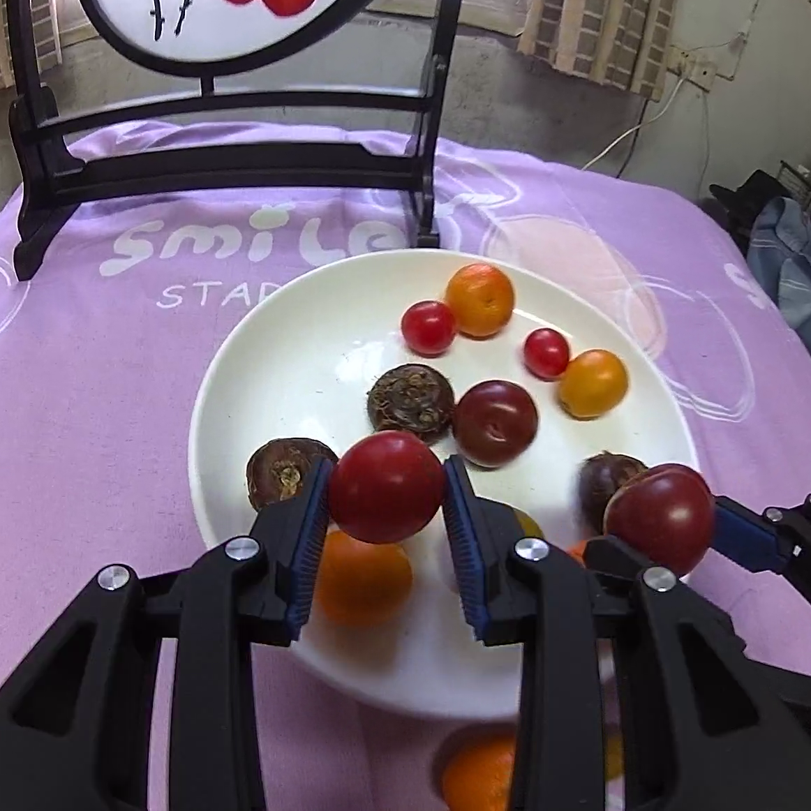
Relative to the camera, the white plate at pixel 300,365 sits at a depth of 22.7 centimetres.
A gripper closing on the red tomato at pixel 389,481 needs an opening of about 3.1 centimetres.
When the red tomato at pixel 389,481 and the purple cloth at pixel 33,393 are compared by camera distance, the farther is the purple cloth.
